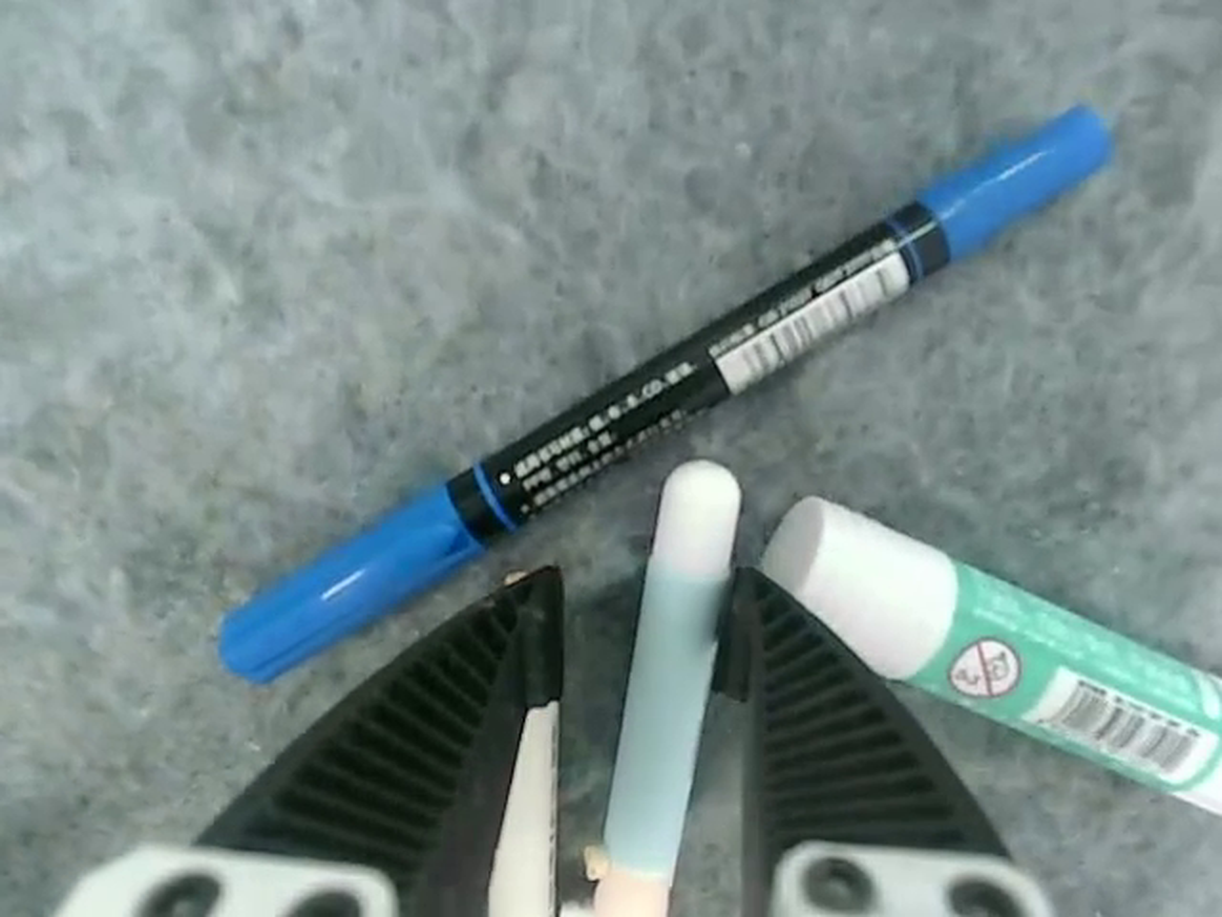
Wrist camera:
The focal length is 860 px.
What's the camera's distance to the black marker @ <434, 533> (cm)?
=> 11.9
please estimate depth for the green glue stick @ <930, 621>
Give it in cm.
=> 11.6
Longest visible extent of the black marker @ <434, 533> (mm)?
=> 140
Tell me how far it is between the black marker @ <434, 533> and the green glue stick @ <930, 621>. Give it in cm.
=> 6.9
